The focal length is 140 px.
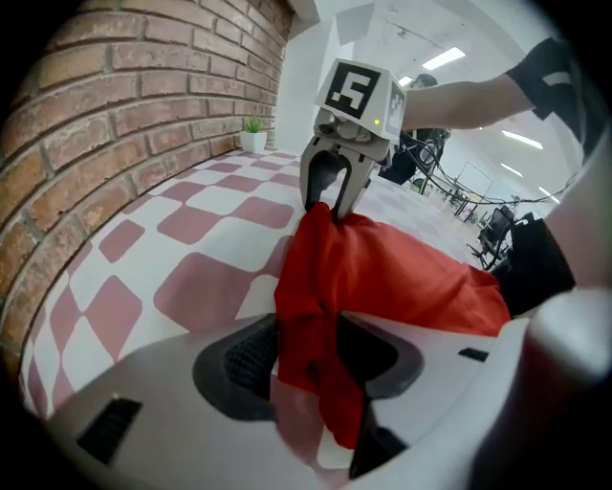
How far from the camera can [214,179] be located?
0.840 feet

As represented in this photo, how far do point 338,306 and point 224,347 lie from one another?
0.087 metres

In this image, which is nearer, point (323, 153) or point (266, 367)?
point (266, 367)

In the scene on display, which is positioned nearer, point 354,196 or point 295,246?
point 295,246

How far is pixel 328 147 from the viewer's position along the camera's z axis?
171 millimetres

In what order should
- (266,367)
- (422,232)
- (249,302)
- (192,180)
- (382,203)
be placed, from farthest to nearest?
(382,203) → (422,232) → (192,180) → (249,302) → (266,367)

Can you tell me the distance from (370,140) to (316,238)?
13.0 cm

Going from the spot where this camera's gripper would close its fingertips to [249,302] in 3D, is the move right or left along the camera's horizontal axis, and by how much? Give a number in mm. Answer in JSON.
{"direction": "left", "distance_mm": 59}

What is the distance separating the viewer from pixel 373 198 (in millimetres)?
337

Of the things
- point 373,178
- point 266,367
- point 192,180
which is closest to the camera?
point 266,367

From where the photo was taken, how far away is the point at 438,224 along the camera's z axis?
0.344 metres

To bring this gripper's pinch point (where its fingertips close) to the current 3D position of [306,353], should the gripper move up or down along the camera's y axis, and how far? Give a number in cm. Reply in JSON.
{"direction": "down", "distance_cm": 2.3}

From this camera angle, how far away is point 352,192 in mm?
172

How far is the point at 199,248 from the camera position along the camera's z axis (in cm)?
14.2

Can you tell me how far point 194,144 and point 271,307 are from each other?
423 mm

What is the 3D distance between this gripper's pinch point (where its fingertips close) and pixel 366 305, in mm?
43

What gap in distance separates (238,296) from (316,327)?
0.241 feet

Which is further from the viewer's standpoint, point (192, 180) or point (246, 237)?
point (192, 180)

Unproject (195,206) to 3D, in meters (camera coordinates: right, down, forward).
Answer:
(-0.174, -0.060, 0.189)

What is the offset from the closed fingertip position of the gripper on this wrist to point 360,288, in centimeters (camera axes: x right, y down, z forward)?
(3.9, -1.5, 0.9)

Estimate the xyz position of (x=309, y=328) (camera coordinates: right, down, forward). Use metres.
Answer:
(0.002, 0.063, 0.098)

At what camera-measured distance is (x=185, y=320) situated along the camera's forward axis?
0.092 meters

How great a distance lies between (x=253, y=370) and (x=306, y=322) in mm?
51

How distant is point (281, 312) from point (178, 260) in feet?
0.413

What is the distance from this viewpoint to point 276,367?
8.6 cm

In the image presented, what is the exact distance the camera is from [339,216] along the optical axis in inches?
7.23

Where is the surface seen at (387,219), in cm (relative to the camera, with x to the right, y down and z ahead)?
(16.9, -5.2, 27.6)
